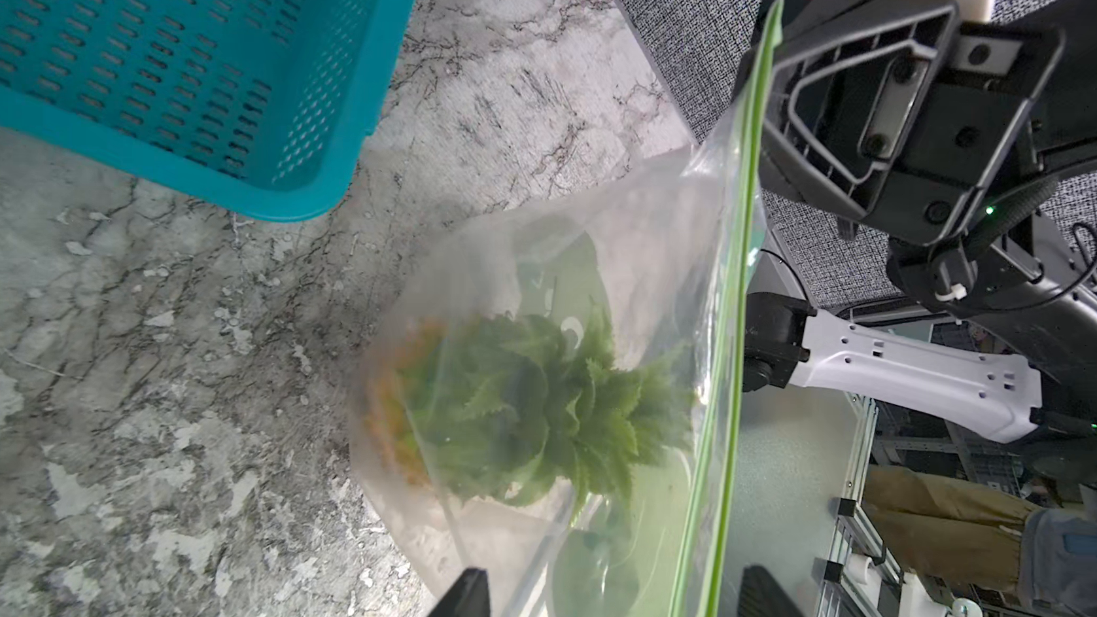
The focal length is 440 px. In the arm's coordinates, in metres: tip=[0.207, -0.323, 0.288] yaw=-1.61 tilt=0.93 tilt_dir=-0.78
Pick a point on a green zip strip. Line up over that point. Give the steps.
Green zip strip: pixel (748, 139)
Going straight down, the gripper lands at: (338, 472)
Gap right in the image ≈ 0.027 m
Gap up in the image ≈ 0.100 m
Image right, in the arm's axes = (cos(yaw), sin(yaw)) = (cos(-1.61), sin(-1.61)) = (-0.039, -0.999)
Image up, in the arm's axes = (-sin(yaw), cos(yaw)) = (0.999, -0.039)
Move = gap right × image right + gap up × image up = 0.027 × (-0.039, -0.999) + 0.100 × (0.999, -0.039) = (0.099, -0.031) m
Target = tip + move = (0.207, -0.323) + (0.099, -0.031) = (0.306, -0.354) m
Distance to move = √(0.099² + (-0.031)²) = 0.104 m
Lined up to begin with (within 0.02 m)? 0.104 ≥ 0.02, so no
